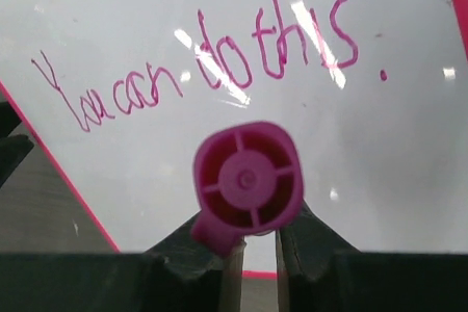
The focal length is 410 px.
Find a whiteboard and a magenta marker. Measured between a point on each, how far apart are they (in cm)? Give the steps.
Whiteboard: pixel (145, 22), depth ≈ 22.9 cm
Magenta marker: pixel (249, 178), depth ≈ 7.0 cm
Offset across the image ≈ 9.8 cm
Depth offset = 22.9 − 7.0 = 15.9 cm
Total distance = √(offset across the image² + depth offset²) = √(9.8² + 15.9²) = 18.7 cm
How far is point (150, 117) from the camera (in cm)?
26.9
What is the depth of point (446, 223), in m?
0.208
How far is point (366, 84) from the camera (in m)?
0.185
